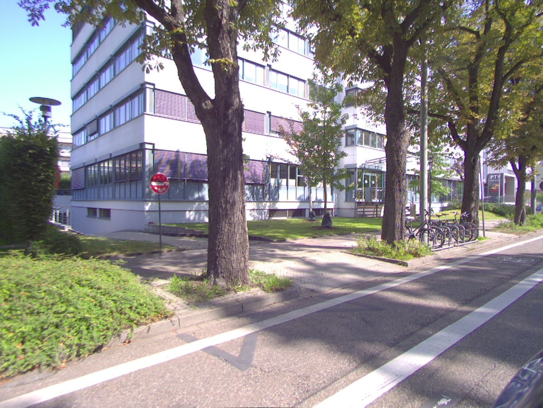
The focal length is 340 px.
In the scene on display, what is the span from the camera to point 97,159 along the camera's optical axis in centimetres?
2302

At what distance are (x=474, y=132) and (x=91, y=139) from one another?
78.7ft

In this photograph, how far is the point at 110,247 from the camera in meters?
9.50

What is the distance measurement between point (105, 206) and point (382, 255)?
1879 centimetres

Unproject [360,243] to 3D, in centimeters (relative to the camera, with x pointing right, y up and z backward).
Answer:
(261, -113, -998)

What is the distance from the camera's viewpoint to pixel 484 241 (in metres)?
12.5

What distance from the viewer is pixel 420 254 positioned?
9.26 m

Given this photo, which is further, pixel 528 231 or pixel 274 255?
pixel 528 231

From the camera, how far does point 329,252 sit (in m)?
9.73

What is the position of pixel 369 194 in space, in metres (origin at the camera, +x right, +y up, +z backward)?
(7.47, 0.69, -25.85)

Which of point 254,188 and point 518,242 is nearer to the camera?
point 518,242

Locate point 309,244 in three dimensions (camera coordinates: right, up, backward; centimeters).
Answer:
(127, -132, -1142)

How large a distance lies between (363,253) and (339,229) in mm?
5908

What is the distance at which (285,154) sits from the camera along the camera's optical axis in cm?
2371

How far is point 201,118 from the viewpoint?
568 cm

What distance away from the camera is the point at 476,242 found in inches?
477

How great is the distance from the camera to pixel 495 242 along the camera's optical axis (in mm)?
13003

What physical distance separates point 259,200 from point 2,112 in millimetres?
15381

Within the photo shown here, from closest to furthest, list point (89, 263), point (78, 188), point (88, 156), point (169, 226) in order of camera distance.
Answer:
1. point (89, 263)
2. point (169, 226)
3. point (88, 156)
4. point (78, 188)

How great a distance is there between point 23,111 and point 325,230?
38.1ft

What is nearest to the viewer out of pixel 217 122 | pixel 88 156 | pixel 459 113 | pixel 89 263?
pixel 217 122

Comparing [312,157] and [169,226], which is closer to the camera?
[169,226]

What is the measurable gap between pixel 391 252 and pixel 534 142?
15573 millimetres
